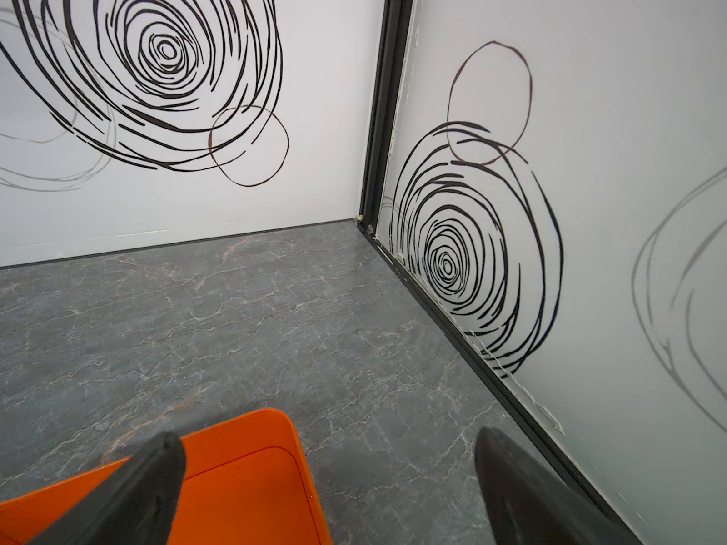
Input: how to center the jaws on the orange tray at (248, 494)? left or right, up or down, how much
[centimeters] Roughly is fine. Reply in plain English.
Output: Roughly 6 cm to the left and 15 cm down.
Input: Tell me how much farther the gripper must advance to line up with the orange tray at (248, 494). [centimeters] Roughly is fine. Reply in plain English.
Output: Around 7 cm to go.
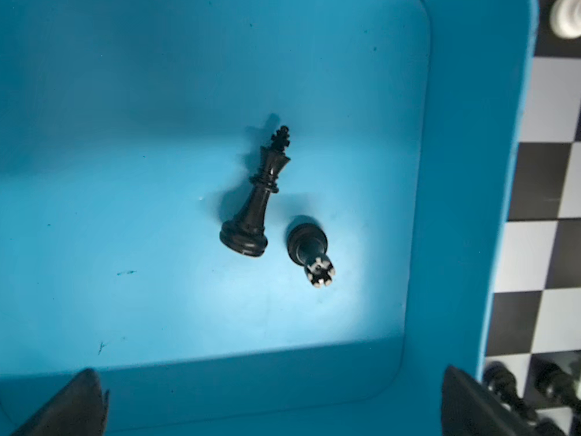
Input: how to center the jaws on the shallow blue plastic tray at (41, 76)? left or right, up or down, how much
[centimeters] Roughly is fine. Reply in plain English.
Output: Roughly 8 cm to the left and 5 cm up.
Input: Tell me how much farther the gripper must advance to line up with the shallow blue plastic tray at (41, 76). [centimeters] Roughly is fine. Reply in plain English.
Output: Around 8 cm to go.
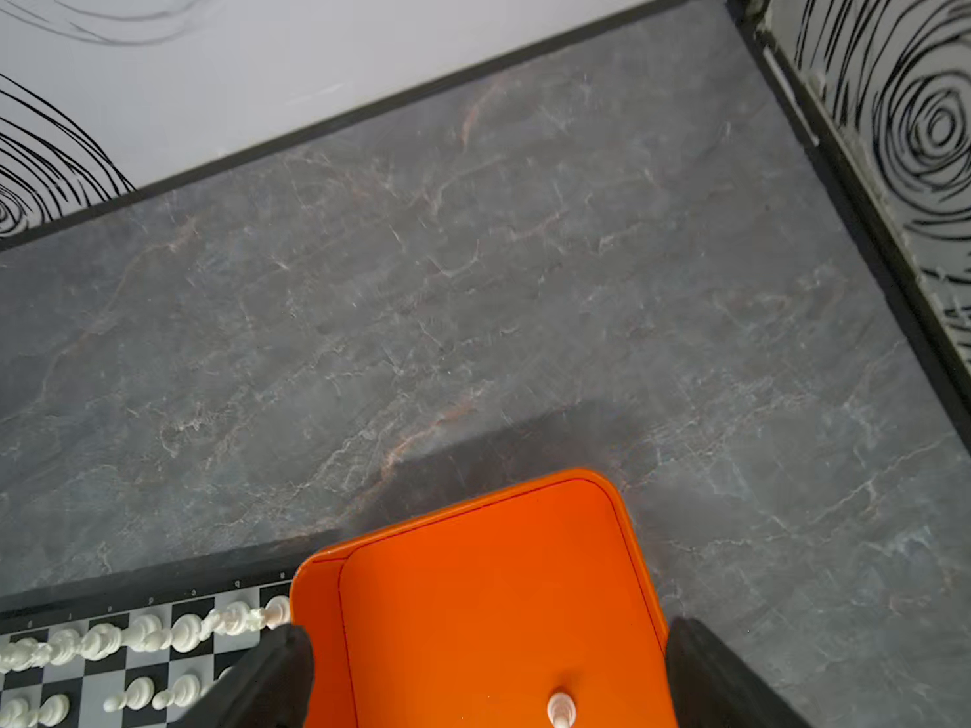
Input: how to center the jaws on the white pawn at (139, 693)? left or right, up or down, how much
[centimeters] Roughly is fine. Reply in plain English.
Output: Roughly 21 cm to the left and 19 cm down.
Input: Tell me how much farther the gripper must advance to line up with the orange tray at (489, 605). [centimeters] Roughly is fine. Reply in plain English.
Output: Around 12 cm to go.
